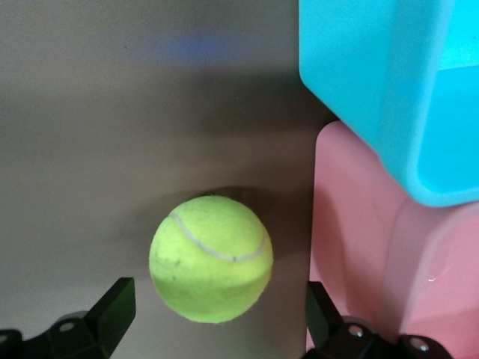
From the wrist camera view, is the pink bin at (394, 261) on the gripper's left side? no
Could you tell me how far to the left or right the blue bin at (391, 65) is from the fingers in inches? right 1.8
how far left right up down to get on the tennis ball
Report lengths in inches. left 0.1; up 1.2
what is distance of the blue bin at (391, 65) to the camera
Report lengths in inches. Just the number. 2.6
